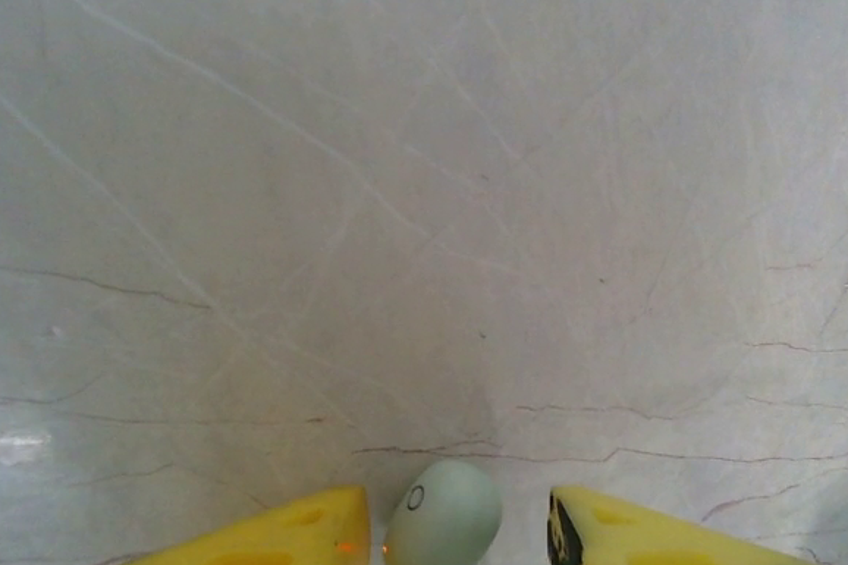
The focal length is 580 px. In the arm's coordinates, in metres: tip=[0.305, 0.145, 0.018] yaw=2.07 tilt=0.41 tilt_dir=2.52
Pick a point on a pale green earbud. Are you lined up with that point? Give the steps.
Pale green earbud: pixel (443, 527)
Spot straight below the gripper: (458, 515)
Gap right in the picture ≈ -0.003 m
Gap up in the picture ≈ 0.001 m
Picture right, in the arm's axes = (cos(yaw), sin(yaw)) = (cos(2.07), sin(2.07)) = (-0.479, 0.878)
Picture up, in the arm's axes = (-sin(yaw), cos(yaw)) = (-0.878, -0.479)
Move = gap right * picture right + gap up * picture up = -0.003 * (-0.479, 0.878) + 0.001 * (-0.878, -0.479) = (0.001, -0.003) m
Goal = tip + move = (0.305, 0.145) + (0.001, -0.003) = (0.306, 0.142) m
Length of the move = sqrt(0.001^2 + (-0.003)^2) = 0.003 m
Lined up (within 0.02 m)? 0.003 < 0.02, so yes
